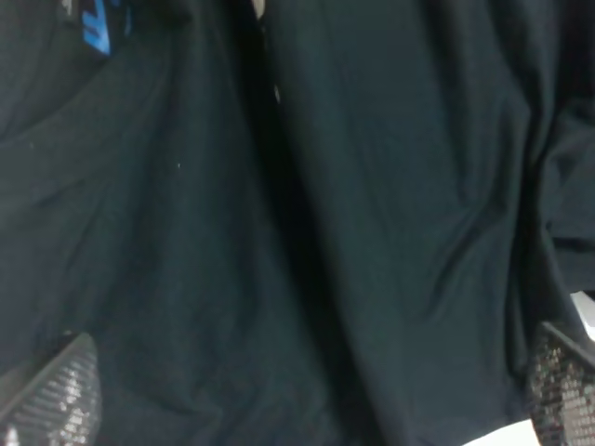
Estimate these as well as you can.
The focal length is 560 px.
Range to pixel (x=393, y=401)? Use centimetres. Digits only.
25.2
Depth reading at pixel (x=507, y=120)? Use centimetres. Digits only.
32.9
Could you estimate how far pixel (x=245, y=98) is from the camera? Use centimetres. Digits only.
25.0
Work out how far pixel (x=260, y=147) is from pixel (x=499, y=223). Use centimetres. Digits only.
16.1
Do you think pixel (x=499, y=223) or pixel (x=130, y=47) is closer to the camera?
pixel (x=130, y=47)
